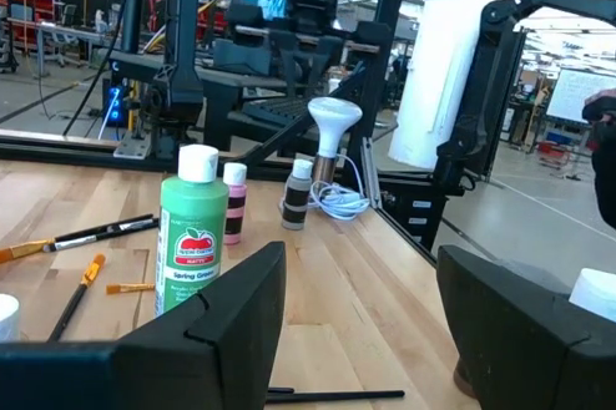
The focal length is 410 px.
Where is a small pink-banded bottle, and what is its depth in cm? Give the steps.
Pixel: (236, 171)
Endpoints: (235, 163), (235, 243)
Apparent span = 243 - 163 = 80 px
Real span ~ 10.1 cm
Distance = focal length * real span / apparent span = 410 * 10.1 / 80 = 51.8 cm
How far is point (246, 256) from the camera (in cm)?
49.1
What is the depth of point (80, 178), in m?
0.59
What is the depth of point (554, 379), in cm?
6.1
